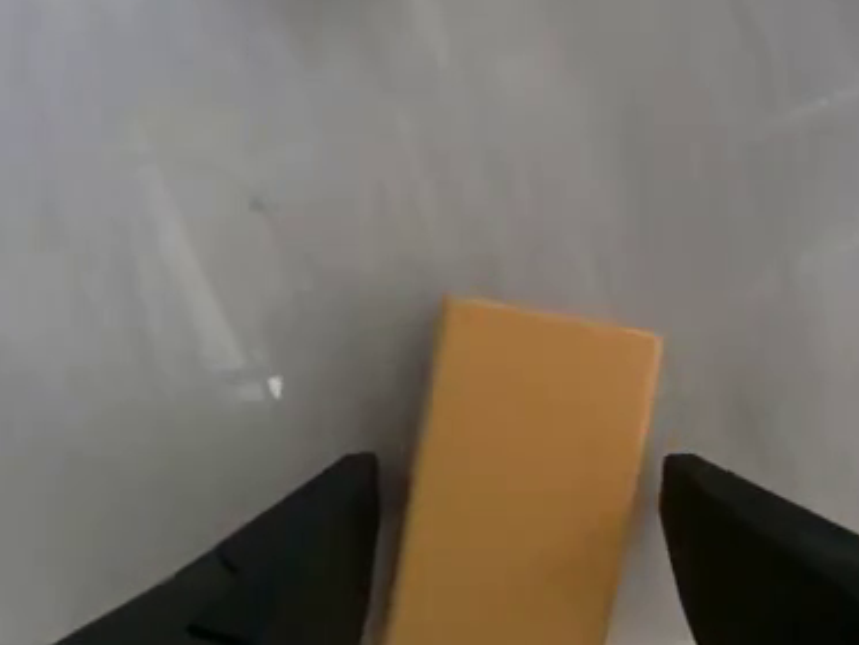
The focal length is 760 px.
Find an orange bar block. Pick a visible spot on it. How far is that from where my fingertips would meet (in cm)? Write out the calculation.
Where the fingertips would meet: pixel (539, 499), depth ≈ 10.9 cm
Orange bar block: pixel (519, 547), depth ≈ 9.3 cm
Ahead = object depth - fingertip depth = 9.3 - 10.9 = -1.6 cm
Right of the fingertips ≈ -0.4 cm
Down from the fingertips ≈ 0.3 cm
Distance = √(ahead² + right² + down²) = √((-1.6)² + (-0.4)² + 0.3²) = 1.7 cm
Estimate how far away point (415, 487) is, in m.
0.093
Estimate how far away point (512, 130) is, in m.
0.110
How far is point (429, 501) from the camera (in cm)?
9.2
